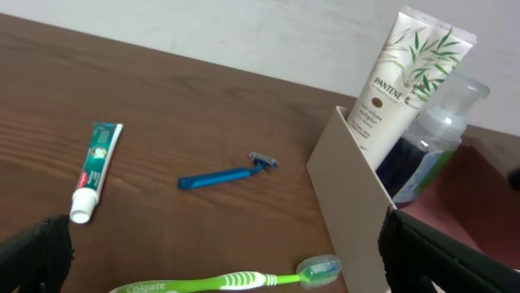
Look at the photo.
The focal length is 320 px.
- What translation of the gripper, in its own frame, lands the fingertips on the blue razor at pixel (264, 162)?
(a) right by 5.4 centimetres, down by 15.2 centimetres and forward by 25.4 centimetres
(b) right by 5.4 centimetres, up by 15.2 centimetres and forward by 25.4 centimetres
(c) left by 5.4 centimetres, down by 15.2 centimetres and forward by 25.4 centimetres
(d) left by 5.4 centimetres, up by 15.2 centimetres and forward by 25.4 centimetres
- a
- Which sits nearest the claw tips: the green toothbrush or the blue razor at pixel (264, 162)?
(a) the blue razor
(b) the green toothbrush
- b
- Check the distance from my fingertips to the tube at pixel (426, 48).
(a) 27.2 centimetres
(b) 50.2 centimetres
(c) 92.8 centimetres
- a
